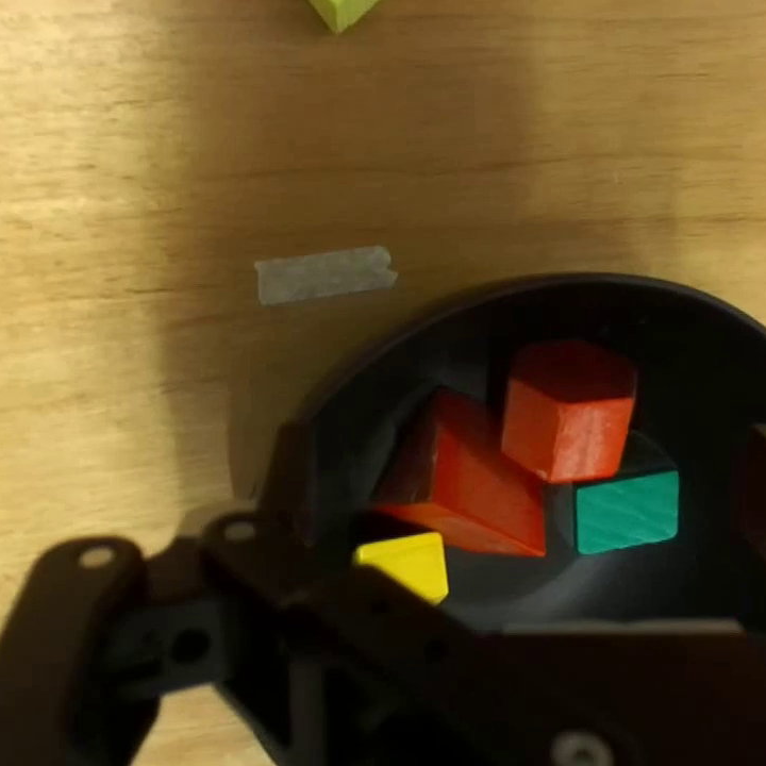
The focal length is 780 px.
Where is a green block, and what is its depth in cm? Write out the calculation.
Location: (626, 512)
Edges: (574, 523), (677, 503)
Span in pixels = √((677 − 574)² + (523 − 503)²) = 105 px
Real span ≈ 3.2 cm
Depth = focal length × real span / span in pixels = 780 × 3.2 / 105 = 23.8 cm
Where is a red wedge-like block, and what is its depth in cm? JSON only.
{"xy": [479, 483], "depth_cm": 22.4}
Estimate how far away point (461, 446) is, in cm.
22.8
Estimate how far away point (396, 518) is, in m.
0.239
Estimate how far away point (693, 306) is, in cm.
19.0
